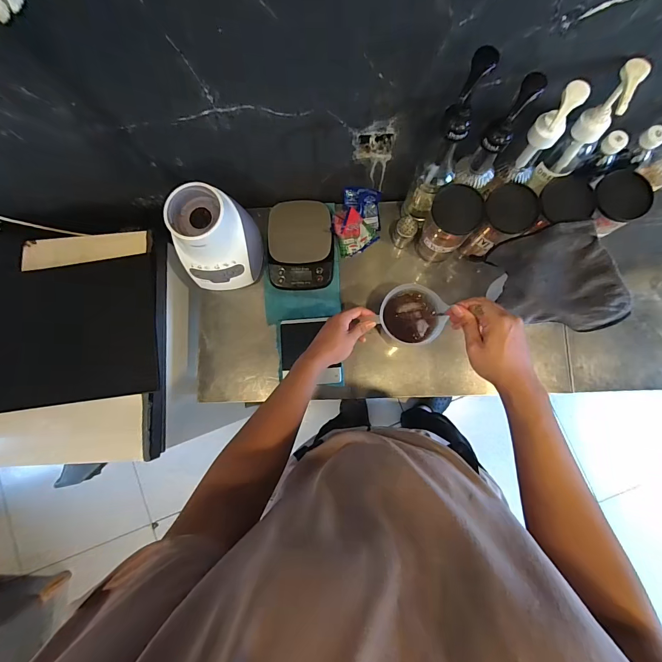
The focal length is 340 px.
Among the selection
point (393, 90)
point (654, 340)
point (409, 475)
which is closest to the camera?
point (409, 475)

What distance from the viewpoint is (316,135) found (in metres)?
0.579

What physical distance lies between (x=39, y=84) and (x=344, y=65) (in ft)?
1.341

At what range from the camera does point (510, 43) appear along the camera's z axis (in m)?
0.420

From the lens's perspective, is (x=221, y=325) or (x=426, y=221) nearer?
(x=426, y=221)

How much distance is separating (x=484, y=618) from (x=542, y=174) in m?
0.685

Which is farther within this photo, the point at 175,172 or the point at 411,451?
the point at 175,172

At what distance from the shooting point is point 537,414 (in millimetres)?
404

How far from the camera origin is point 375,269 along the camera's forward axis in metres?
0.792

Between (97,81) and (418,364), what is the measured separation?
2.345 feet

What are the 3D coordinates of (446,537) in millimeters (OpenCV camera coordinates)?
(89, 161, 262)

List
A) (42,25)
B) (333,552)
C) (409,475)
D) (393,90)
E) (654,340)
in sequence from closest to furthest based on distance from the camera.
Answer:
(333,552), (409,475), (42,25), (393,90), (654,340)

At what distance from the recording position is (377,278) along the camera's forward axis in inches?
31.35

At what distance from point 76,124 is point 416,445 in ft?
2.306

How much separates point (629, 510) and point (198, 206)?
2072mm

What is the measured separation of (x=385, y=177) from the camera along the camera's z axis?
69.8cm

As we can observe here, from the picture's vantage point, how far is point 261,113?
52.3 centimetres

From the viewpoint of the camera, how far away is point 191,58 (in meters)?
0.429

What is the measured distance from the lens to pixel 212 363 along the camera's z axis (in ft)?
2.505

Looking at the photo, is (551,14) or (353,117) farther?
(353,117)

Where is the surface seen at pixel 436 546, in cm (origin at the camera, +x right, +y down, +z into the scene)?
(7.9, 16.3, 25.4)

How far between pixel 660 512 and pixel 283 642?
6.567ft

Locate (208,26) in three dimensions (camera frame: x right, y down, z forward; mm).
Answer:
(-142, -353, 391)
